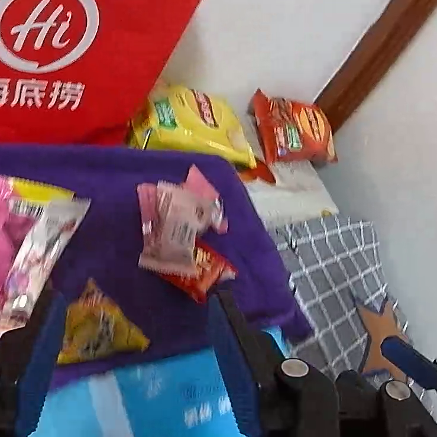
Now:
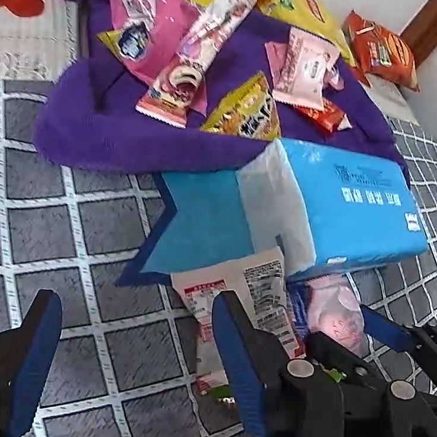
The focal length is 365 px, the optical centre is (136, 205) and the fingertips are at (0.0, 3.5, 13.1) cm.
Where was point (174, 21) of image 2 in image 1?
out of view
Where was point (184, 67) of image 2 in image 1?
[14, 300]
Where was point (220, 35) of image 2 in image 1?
[48, 259]
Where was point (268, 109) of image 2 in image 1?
[108, 328]
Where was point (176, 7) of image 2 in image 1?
[0, 228]
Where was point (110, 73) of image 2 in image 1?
out of view
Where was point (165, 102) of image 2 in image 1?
[5, 327]
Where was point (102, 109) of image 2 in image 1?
out of view
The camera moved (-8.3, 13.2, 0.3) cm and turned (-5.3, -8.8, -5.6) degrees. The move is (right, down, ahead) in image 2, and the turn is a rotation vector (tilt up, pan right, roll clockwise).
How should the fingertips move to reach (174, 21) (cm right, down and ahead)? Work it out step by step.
In image 1: out of view, so can't triangulate
Depth ≈ 23.8 cm
Right of the camera ≈ 2.7 cm
Down from the camera ≈ -13.3 cm
Offset = (right, down, depth) − fingertips = (2.7, -13.3, 23.8) − (0.0, 3.5, 13.1) = (2.7, -16.8, 10.7) cm
Between the fingers? no
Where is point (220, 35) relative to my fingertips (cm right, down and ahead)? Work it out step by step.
In image 1: (48, 259)
Lens distortion: too large to triangulate
Depth ≈ 23.6 cm
Right of the camera ≈ 6.0 cm
Down from the camera ≈ -12.2 cm
Offset = (right, down, depth) − fingertips = (6.0, -12.2, 23.6) − (0.0, 3.5, 13.1) = (6.0, -15.7, 10.5) cm
Between the fingers? no
